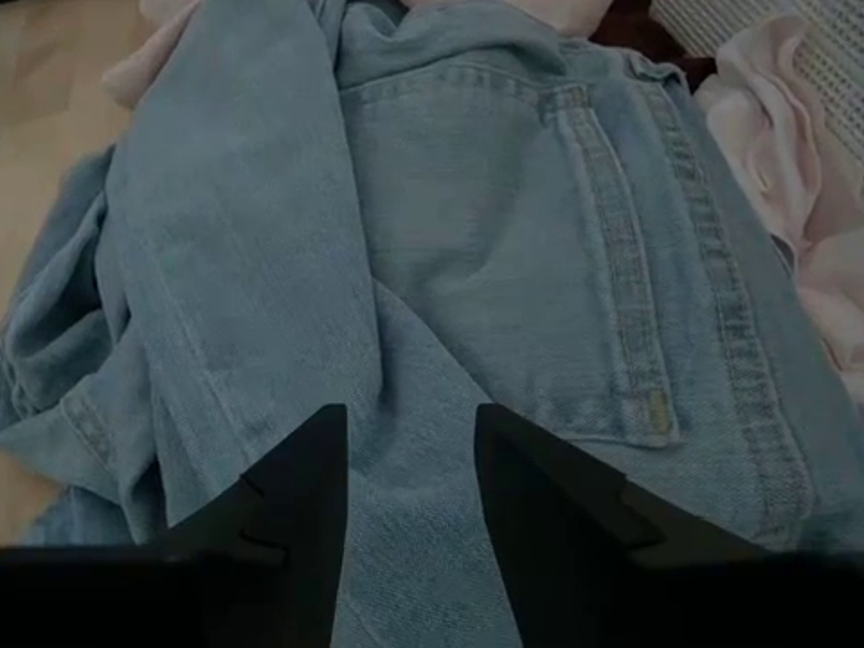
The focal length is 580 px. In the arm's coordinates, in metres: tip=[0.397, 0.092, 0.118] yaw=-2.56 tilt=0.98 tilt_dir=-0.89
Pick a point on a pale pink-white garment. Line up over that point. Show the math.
Pale pink-white garment: pixel (801, 179)
Where the gripper would land: (422, 509)
Gap right in the picture ≈ 0.142 m
Gap up in the picture ≈ 0.116 m
Picture right, in the arm's axes = (cos(yaw), sin(yaw)) = (cos(-2.56), sin(-2.56)) = (-0.836, -0.549)
Picture up, in the arm's axes = (-sin(yaw), cos(yaw)) = (0.549, -0.836)
Move = gap right × picture right + gap up × picture up = 0.142 × (-0.836, -0.549) + 0.116 × (0.549, -0.836) = (-0.055, -0.175) m
Goal = tip + move = (0.397, 0.092) + (-0.055, -0.175) = (0.342, -0.083) m
Distance to move = √((-0.055)² + (-0.175)²) = 0.183 m
Lined up already (within 0.02 m)? 0.183 ≥ 0.02, so no
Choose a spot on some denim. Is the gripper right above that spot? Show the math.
Denim: pixel (409, 222)
Where the gripper would land: (422, 509)
Gap right in the picture ≈ 0.001 m
Gap up in the picture ≈ 0.098 m
Picture right, in the arm's axes = (cos(yaw), sin(yaw)) = (cos(-2.56), sin(-2.56)) = (-0.836, -0.549)
Picture up, in the arm's axes = (-sin(yaw), cos(yaw)) = (0.549, -0.836)
Move = gap right × picture right + gap up × picture up = 0.001 × (-0.836, -0.549) + 0.098 × (0.549, -0.836) = (0.053, -0.082) m
Goal = tip + move = (0.397, 0.092) + (0.053, -0.082) = (0.450, 0.010) m
Distance to move = √(0.053² + (-0.082)²) = 0.098 m
Lined up (within 0.02 m)? 0.098 ≥ 0.02, so no
